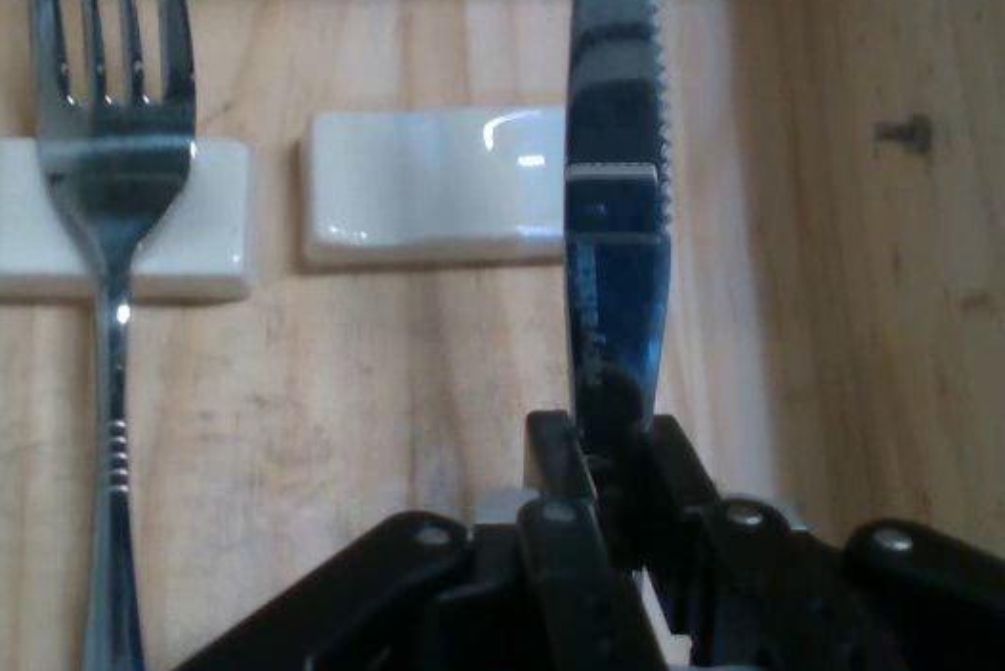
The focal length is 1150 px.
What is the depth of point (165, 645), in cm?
24.0
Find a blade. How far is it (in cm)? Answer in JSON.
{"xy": [616, 195], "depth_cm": 17.3}
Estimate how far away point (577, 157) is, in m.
0.174
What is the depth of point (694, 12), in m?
0.283
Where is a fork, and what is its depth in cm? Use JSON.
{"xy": [115, 157], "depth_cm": 23.9}
